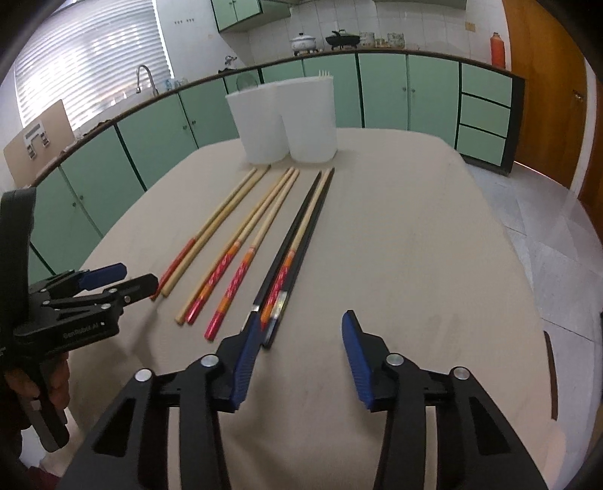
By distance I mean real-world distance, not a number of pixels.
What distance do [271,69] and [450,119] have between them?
4.984ft

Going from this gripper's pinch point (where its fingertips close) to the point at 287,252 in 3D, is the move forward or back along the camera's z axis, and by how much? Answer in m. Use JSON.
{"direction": "forward", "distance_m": 0.062}

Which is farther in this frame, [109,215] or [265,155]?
[109,215]

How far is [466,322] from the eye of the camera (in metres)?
0.119

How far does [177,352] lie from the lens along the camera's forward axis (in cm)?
13.9

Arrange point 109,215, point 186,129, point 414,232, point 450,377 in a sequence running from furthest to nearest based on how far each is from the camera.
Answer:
point 186,129 > point 109,215 > point 414,232 > point 450,377

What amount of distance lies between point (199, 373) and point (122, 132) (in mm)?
1593

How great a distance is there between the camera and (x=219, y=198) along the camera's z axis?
283mm

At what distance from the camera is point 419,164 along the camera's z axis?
268mm

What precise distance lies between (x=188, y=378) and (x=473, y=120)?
1.777 meters

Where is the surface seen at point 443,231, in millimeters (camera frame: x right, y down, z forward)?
(126, -23, 178)

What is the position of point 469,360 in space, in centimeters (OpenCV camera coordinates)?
(10.1, 6.2, 10.2)

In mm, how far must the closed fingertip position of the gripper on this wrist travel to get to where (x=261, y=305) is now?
38

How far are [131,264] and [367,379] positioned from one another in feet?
0.899

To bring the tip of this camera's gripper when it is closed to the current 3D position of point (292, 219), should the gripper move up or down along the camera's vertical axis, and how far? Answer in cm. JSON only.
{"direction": "up", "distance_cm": 7.2}

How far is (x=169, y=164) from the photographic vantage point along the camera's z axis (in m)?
1.314

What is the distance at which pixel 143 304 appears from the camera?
0.578 ft

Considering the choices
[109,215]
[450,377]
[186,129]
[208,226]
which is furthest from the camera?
[186,129]

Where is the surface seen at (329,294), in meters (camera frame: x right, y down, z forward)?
(0.019, 0.026, 0.156)

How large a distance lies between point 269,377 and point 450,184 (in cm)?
27.4

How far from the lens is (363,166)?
0.918 feet

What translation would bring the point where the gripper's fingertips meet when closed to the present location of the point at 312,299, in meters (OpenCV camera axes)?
(0.006, -0.008, 0.027)

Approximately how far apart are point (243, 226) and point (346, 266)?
11.3 cm

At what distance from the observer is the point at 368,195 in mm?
232

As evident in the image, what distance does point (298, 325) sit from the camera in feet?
0.472

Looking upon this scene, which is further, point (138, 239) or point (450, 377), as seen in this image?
point (138, 239)
